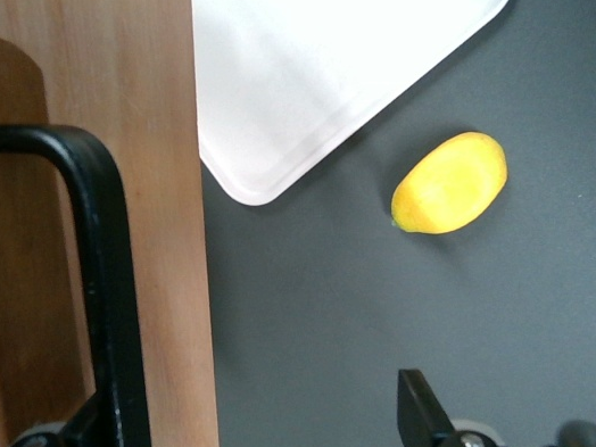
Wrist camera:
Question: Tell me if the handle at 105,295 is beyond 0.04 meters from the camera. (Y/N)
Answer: Y.

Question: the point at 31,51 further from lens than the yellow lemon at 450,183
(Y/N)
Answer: N.

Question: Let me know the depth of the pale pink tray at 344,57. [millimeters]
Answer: 331 millimeters.

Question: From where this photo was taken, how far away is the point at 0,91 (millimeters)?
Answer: 113 millimeters.

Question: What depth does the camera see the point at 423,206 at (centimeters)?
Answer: 29.8 centimeters.

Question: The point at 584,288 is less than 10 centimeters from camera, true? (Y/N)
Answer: N.

